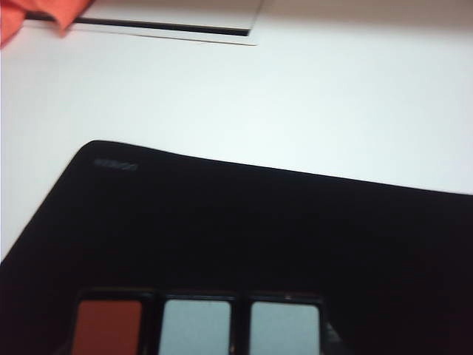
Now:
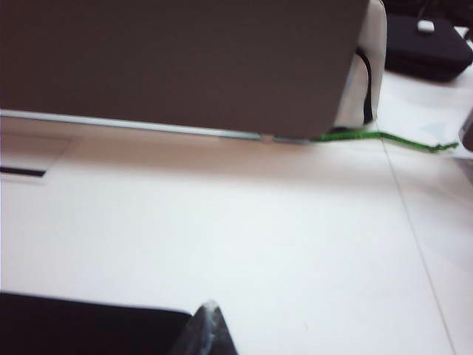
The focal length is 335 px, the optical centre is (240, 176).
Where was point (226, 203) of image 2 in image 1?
out of view
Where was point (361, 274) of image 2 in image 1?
out of view
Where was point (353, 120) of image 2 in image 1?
out of view
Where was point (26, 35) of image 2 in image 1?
out of view
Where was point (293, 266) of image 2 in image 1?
out of view
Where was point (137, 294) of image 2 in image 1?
[453, 177]
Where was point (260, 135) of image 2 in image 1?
out of view
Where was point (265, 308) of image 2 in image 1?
out of view
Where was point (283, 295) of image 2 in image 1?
out of view
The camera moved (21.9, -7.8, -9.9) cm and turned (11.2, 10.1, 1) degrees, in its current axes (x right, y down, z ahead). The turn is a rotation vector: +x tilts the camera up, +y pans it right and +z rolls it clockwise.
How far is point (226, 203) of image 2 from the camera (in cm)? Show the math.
Match in image 1: out of view, so can't triangulate
Estimated depth ≈ 46.5 cm
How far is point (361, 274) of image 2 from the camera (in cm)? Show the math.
Match in image 1: out of view, so can't triangulate
Estimated depth ≈ 38.9 cm
